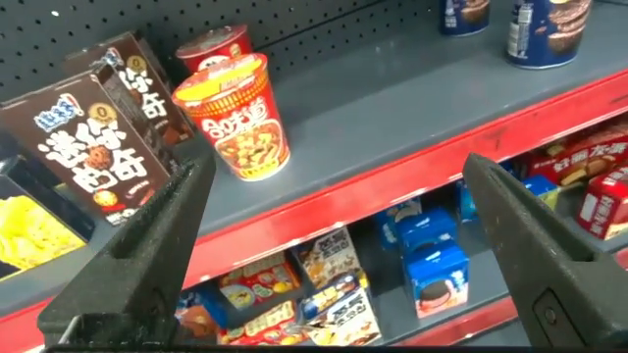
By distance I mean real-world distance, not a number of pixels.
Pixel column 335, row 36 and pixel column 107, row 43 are 0.31m apart.
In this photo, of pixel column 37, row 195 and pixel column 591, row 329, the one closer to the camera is pixel column 591, row 329.
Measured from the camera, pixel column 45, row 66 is 0.43m away.
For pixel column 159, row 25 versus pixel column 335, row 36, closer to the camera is pixel column 159, row 25.
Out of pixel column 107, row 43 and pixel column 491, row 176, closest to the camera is pixel column 491, row 176.
